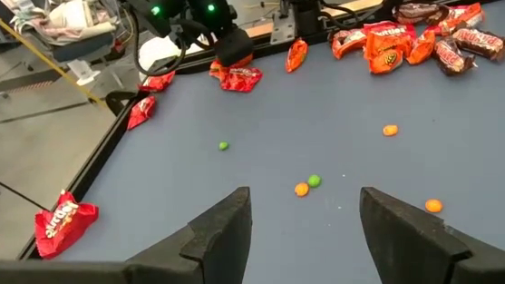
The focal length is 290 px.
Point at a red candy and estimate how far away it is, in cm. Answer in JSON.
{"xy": [61, 226], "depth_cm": 36.8}
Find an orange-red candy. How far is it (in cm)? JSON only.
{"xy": [434, 205], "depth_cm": 27.6}
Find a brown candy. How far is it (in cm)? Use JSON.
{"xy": [456, 63], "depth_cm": 38.9}
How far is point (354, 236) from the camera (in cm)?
28.2
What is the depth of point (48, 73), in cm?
379.5
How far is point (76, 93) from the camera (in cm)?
327.9
